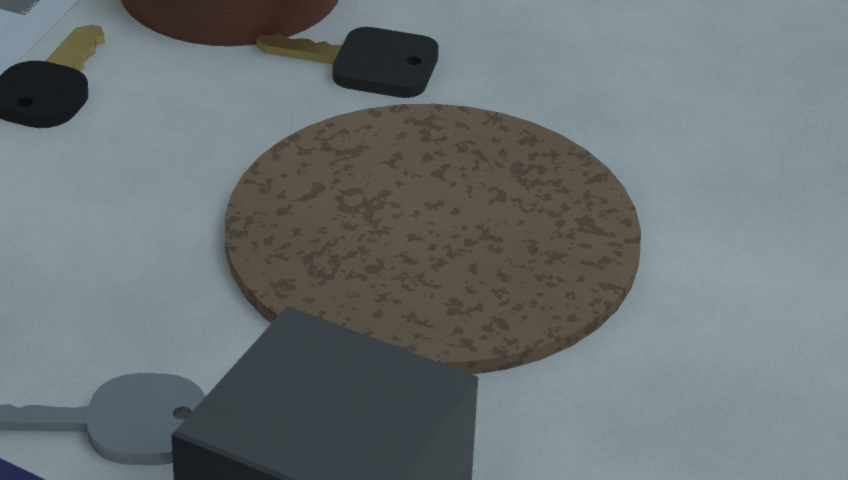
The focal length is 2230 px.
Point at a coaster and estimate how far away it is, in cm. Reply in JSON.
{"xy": [436, 233], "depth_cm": 52.2}
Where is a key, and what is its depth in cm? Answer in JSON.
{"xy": [50, 83], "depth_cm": 56.5}
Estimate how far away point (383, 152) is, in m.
0.55
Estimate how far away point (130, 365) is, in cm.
48.8
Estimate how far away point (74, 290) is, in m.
0.51
